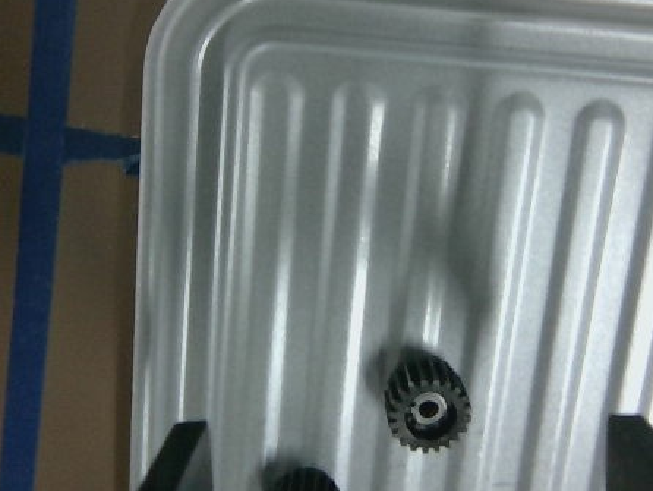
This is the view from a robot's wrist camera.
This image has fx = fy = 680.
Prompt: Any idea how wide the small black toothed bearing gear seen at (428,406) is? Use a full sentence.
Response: The width across the small black toothed bearing gear seen at (428,406) works out to 2.1cm.

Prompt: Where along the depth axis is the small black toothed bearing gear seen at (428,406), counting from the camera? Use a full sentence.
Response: The distance from the camera to the small black toothed bearing gear seen at (428,406) is 17.5cm.

